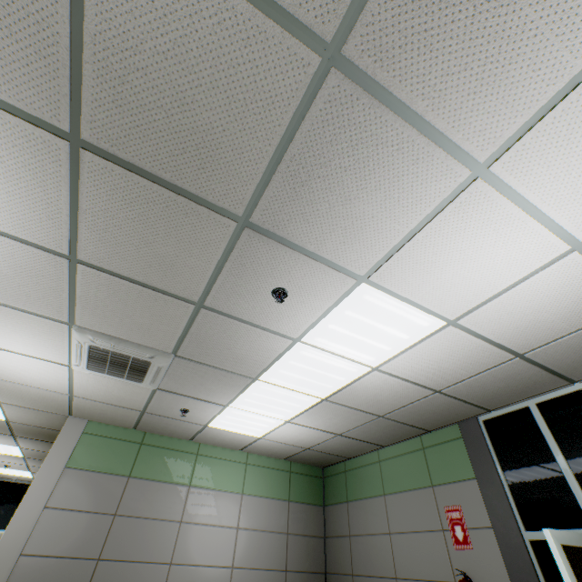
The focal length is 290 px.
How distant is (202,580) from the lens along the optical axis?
4465mm

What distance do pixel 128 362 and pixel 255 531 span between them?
414 cm

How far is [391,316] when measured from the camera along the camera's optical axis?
2566mm

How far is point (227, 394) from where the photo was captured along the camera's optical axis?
153 inches

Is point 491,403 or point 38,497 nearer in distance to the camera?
point 491,403

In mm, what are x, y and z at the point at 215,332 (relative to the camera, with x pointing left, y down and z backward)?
(748, 408, -2867)

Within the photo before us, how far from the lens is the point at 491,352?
2.89 meters

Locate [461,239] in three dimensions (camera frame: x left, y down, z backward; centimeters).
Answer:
(-114, -34, -195)

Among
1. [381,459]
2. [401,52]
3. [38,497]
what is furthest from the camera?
[381,459]

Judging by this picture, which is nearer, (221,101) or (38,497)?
(221,101)

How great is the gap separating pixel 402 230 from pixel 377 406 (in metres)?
2.88

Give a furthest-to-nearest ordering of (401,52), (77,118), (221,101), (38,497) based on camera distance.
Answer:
(38,497) > (77,118) > (221,101) > (401,52)

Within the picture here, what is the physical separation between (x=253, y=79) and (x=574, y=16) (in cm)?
133

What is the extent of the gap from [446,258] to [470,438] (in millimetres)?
3270

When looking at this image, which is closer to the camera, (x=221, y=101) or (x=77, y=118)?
(x=221, y=101)

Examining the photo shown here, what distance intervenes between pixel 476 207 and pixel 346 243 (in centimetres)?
81

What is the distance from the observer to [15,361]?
11.5 feet

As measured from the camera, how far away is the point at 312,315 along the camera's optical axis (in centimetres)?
260

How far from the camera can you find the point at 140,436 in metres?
5.15

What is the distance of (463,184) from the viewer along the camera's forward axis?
169 centimetres

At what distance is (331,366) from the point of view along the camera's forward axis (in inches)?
128

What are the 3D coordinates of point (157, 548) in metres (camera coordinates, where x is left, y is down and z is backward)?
(2.03, 3.92, -4.43)

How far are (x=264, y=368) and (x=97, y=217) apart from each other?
222 cm
